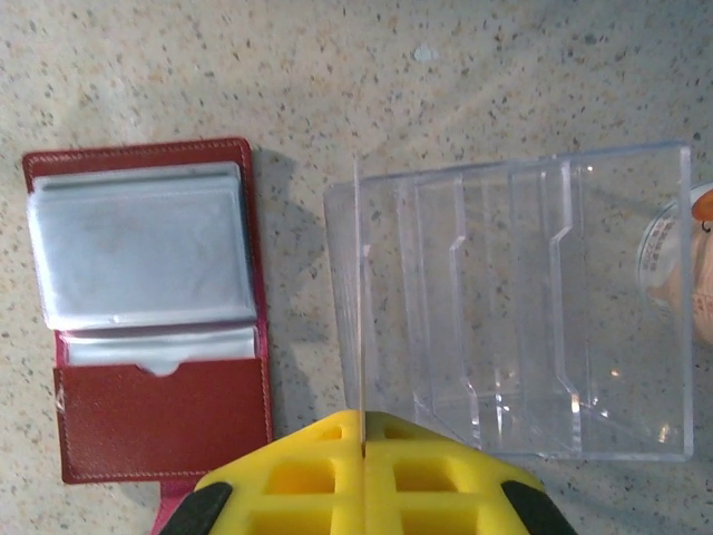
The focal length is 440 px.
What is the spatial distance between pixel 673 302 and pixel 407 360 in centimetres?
11.2

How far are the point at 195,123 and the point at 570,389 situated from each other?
0.212 metres

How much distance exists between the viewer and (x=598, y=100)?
18.7 centimetres

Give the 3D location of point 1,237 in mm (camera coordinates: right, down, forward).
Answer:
(-171, -16, 206)

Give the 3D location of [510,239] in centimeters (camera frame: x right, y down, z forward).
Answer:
(6.9, -1.5, 19.6)

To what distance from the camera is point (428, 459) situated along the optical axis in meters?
0.070

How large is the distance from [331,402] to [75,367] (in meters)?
0.122

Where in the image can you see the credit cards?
[360, 279]

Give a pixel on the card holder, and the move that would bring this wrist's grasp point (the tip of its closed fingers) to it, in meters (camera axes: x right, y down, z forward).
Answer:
(156,313), offset (-0.093, -0.016, 0.104)

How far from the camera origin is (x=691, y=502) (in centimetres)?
20.7

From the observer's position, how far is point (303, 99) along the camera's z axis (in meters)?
0.193

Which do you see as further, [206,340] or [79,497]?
[79,497]

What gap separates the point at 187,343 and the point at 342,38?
15.3 centimetres

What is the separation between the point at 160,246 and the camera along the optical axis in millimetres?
192

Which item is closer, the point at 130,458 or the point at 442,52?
the point at 442,52

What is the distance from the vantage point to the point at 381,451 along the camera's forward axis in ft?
0.234

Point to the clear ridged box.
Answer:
(524,313)

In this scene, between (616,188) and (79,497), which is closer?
(616,188)

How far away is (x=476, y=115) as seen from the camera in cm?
19.0

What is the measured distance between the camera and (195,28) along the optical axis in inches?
7.51
